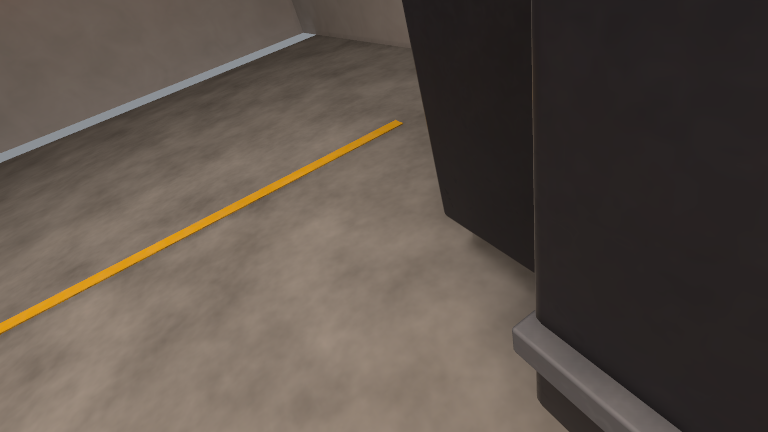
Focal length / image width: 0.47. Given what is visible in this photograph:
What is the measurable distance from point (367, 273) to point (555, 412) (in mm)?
786

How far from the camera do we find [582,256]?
0.323 meters

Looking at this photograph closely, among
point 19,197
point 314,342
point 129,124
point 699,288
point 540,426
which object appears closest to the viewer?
point 699,288

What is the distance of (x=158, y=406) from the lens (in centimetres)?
105.6

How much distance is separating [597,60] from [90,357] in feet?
5.421

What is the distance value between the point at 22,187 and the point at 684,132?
162.22 inches

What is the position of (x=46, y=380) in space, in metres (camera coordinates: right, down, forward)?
(-1.126, 0.549, 1.248)

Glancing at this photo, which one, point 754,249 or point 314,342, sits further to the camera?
point 314,342

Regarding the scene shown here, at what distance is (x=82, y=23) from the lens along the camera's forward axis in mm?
4064

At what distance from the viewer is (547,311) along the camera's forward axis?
415mm

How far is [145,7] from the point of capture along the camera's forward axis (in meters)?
4.276

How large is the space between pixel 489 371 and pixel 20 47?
5.471 m

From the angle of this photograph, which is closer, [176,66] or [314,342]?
[314,342]

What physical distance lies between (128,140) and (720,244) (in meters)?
3.939

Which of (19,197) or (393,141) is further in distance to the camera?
(19,197)

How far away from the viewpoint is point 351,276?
126.3cm

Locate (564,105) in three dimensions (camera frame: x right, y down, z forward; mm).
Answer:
(126, -77, 261)

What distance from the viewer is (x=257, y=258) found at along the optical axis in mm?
1473

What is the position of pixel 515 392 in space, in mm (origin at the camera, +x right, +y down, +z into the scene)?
(297, 398, 844)

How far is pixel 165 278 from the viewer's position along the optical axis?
1526 millimetres

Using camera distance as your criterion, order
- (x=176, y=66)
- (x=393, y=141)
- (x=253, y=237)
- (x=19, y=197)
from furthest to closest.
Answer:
(x=176, y=66) > (x=19, y=197) > (x=393, y=141) > (x=253, y=237)

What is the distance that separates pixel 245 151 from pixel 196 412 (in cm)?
169.5

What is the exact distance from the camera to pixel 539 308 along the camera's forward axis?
0.428m
